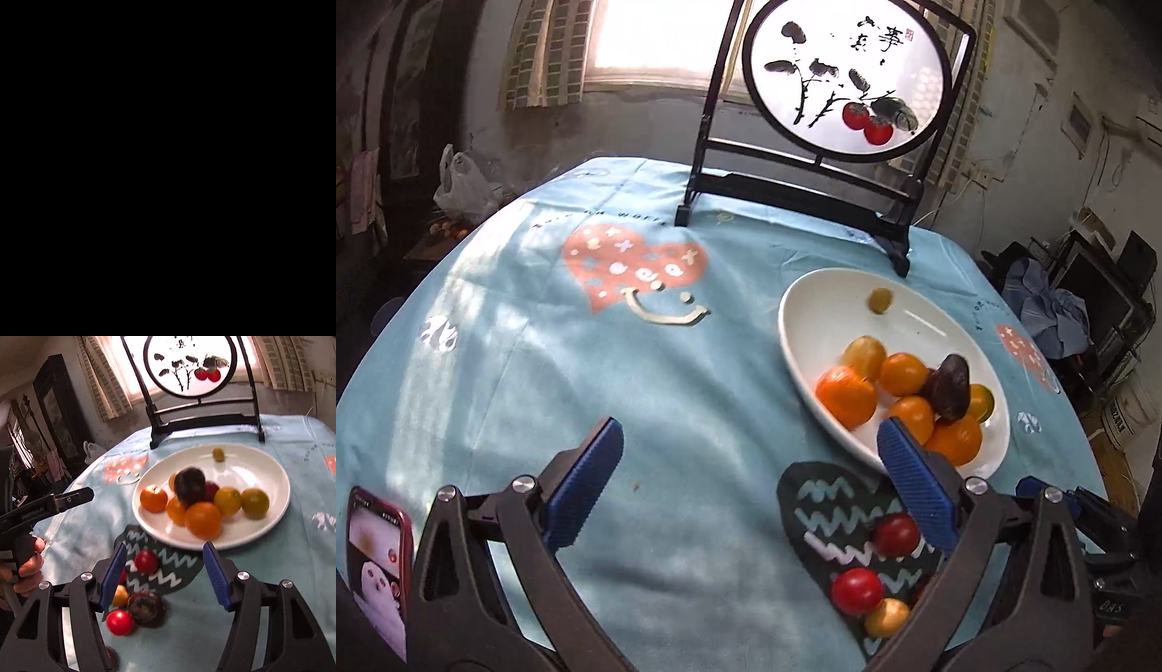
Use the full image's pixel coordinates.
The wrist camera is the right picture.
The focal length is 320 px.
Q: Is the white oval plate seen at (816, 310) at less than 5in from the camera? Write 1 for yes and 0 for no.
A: 0
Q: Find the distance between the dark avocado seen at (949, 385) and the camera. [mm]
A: ~181mm
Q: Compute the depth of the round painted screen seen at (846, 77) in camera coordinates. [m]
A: ~0.327m
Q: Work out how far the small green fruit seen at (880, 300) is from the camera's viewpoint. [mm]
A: ~335mm
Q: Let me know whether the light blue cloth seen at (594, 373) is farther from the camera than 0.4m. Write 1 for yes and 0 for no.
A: 0
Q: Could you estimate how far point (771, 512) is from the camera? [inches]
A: ~6.5in
